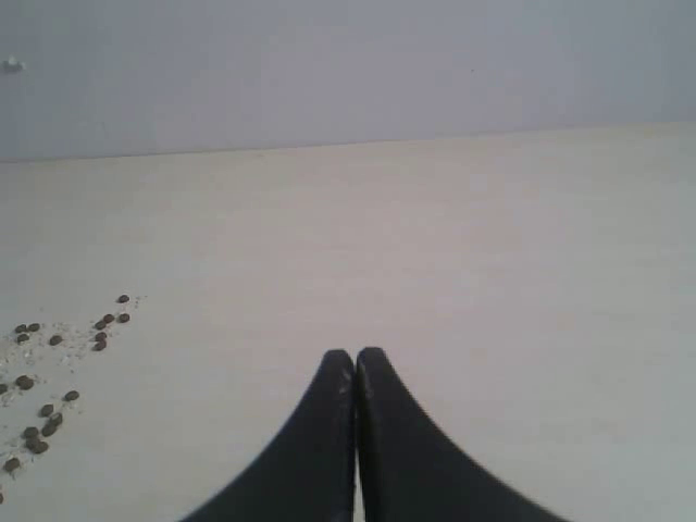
how far is it the spot at column 117, row 415 to the beans at column 104, row 322
=> Approximately 0.102 m.
Report the point-to-point distance between the spot at column 139, row 133 and the spot at column 214, row 371.
=> Approximately 0.424 m.
Please verify whether the lens is less than 0.5 m from the beans at column 104, row 322.
=> Yep.
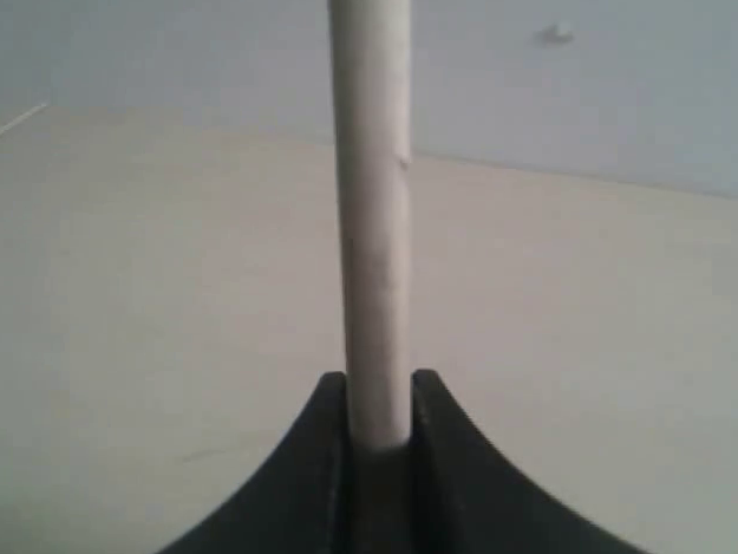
how far is it the spot at column 339, row 336 to the paint brush at column 370, row 204
=> Approximately 0.295 m.
Report the point-to-point distance between the spot at column 47, row 190 and the spot at column 485, row 445.
=> Approximately 0.510 m.
Please verify whether the lens is less than 0.05 m from the paint brush at column 370, row 204.
=> Nope.
